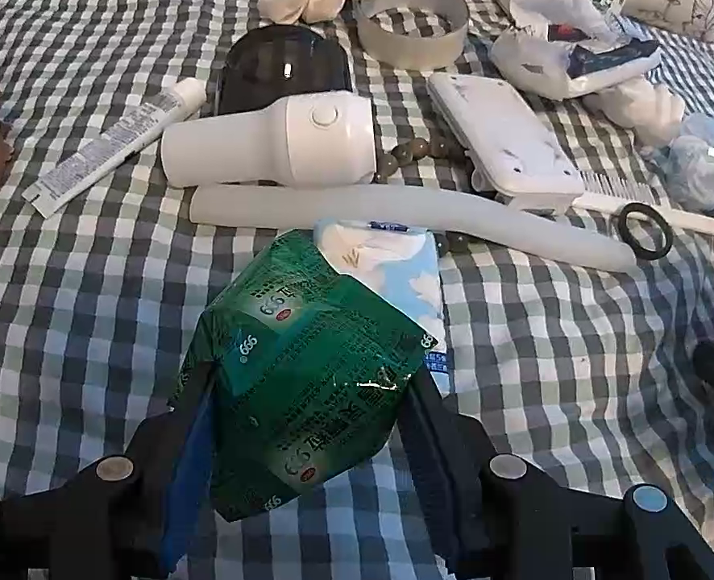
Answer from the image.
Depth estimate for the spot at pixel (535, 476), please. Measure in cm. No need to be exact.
8 cm
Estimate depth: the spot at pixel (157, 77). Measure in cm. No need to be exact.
27 cm
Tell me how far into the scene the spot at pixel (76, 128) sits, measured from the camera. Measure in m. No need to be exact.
0.24 m
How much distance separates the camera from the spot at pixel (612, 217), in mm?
266 mm
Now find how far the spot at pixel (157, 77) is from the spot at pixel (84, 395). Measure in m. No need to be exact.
0.20 m
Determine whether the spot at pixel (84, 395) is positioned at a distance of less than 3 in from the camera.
no
